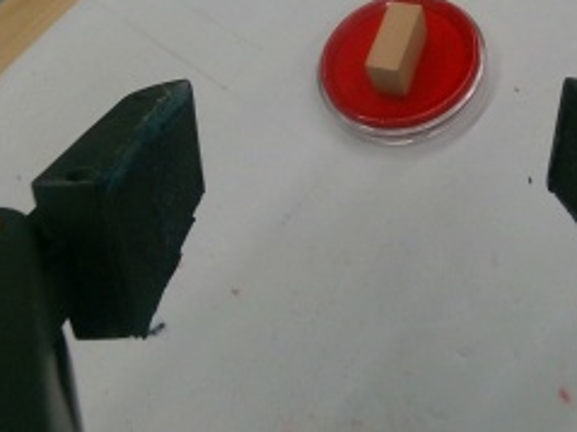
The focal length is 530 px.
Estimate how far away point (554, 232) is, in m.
0.209
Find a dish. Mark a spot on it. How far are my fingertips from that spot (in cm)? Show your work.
Where the fingertips would meet: pixel (373, 125), depth ~ 10.8 cm
Dish: pixel (450, 73), depth ~ 23.9 cm
Ahead = object depth - fingertip depth = 23.9 - 10.8 = 13.1 cm
Right of the fingertips ~ 4.1 cm
Down from the fingertips ~ -2.9 cm
Total distance = sqrt(ahead**2 + right**2 + down**2) = sqrt(13.1**2 + 4.1**2 + (-2.9)**2) = 14.0 cm
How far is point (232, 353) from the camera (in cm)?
21.9
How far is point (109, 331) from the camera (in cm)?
8.1
